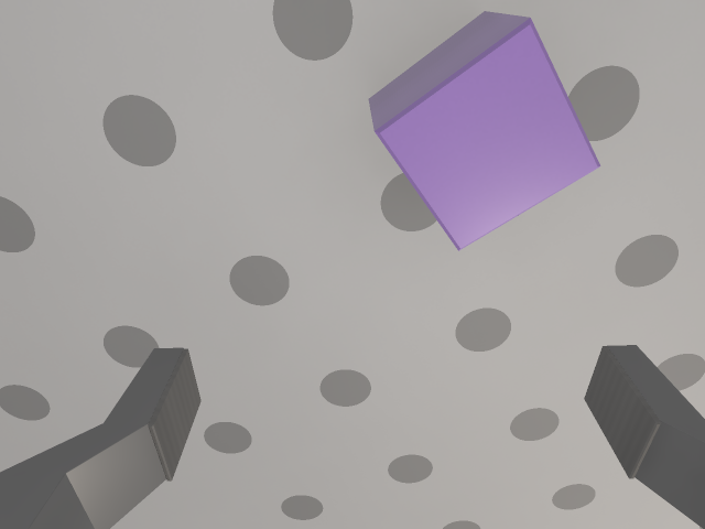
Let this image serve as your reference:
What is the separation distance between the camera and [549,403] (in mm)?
170

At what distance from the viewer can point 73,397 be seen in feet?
0.549

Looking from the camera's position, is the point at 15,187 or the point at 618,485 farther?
the point at 618,485

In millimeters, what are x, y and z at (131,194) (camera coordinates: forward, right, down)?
(128, -61, -19)

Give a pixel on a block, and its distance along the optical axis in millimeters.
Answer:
(483, 127), 87 millimeters

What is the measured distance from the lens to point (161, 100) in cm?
11.5

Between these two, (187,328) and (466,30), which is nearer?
(466,30)

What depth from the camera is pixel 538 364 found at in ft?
0.527

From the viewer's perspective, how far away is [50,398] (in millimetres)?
167

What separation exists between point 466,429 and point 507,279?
6.8cm

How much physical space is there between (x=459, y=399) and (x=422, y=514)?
72mm

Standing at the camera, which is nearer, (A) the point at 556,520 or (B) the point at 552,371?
(B) the point at 552,371

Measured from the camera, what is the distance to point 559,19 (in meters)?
0.107

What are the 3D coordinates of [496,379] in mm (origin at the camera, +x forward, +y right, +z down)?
(164, 51, 41)

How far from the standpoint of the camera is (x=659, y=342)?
6.14 inches

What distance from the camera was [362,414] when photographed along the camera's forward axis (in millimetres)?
173

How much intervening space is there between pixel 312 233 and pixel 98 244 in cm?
6.3

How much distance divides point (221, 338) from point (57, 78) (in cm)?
8.6
